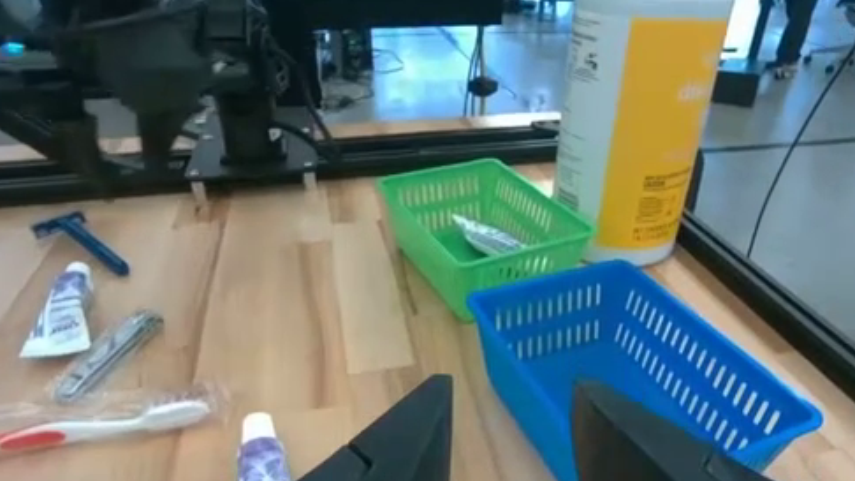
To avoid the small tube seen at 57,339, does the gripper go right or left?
Right.

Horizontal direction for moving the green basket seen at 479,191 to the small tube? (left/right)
Left.

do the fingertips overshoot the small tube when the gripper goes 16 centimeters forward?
No.

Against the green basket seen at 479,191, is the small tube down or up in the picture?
Down.

